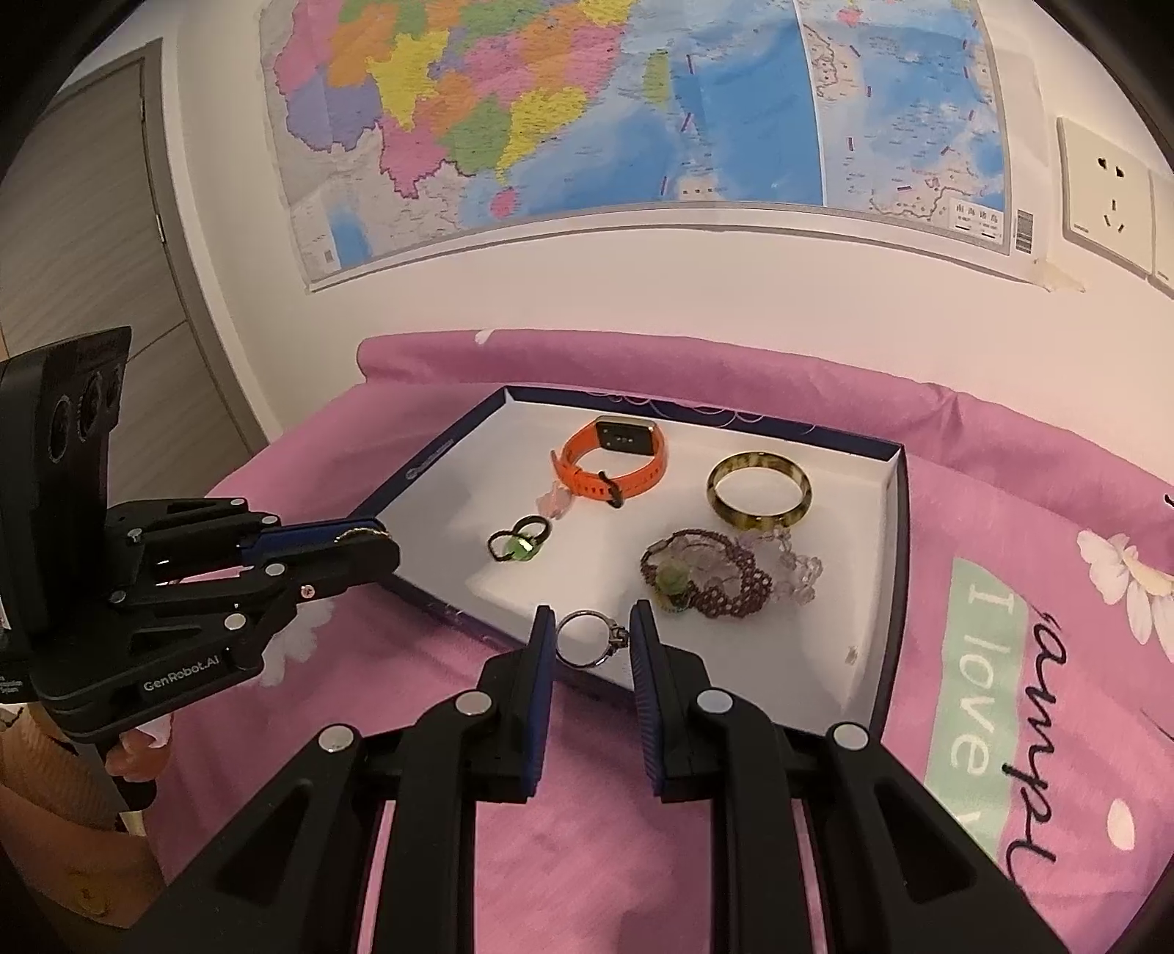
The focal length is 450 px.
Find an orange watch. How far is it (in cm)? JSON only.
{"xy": [629, 435], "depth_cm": 28.9}
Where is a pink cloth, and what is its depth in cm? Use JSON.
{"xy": [596, 866], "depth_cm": 12.4}
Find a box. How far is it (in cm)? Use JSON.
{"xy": [817, 664], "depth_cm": 16.8}
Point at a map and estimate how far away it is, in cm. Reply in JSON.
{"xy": [467, 147], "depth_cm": 31.3}
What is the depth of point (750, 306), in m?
0.298
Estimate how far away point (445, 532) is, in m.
0.274
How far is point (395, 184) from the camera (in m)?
0.382
